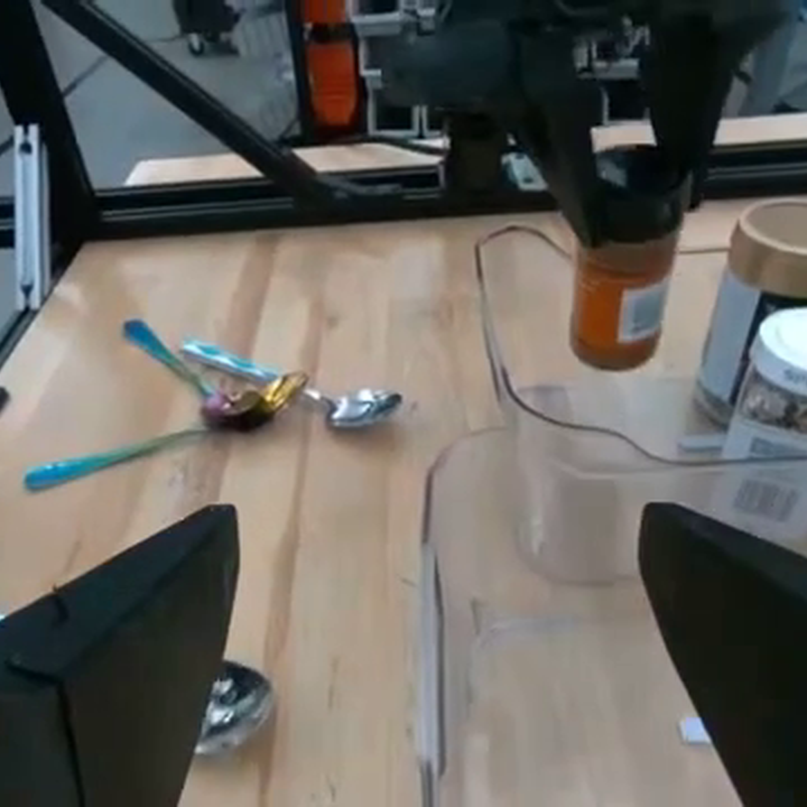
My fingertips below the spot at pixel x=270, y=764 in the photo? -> no
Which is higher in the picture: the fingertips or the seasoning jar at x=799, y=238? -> the seasoning jar at x=799, y=238
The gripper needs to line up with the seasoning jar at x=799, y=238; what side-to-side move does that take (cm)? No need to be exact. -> right: 19
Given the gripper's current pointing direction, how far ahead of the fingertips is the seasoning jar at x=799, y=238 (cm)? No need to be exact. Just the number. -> 25
